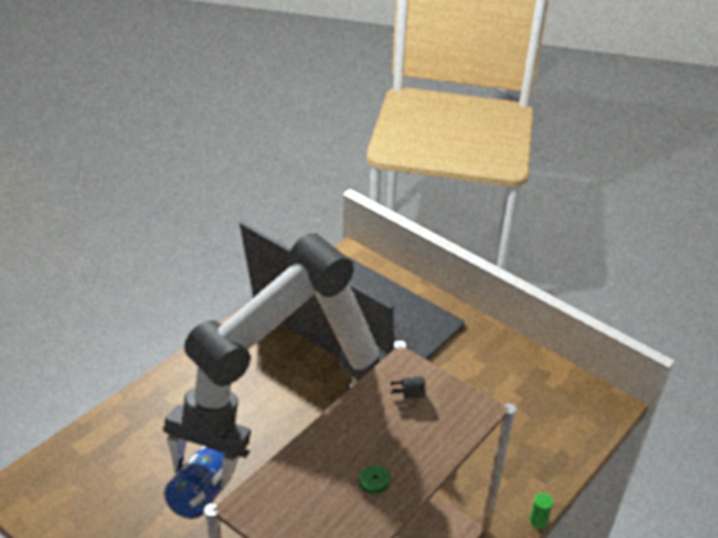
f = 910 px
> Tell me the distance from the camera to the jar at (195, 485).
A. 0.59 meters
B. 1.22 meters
B. 1.22 meters
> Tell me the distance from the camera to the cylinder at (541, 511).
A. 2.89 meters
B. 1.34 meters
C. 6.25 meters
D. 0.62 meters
B. 1.34 meters
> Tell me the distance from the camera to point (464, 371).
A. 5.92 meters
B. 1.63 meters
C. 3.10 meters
B. 1.63 meters
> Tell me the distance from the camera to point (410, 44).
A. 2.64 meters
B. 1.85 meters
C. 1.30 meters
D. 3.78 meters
A. 2.64 meters
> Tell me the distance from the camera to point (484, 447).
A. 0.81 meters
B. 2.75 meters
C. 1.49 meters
C. 1.49 meters
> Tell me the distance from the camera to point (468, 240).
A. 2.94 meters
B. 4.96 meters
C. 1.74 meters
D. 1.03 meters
A. 2.94 meters
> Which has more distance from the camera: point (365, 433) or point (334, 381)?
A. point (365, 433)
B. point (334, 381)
B. point (334, 381)
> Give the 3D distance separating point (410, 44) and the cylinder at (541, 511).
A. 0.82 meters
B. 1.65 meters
B. 1.65 meters
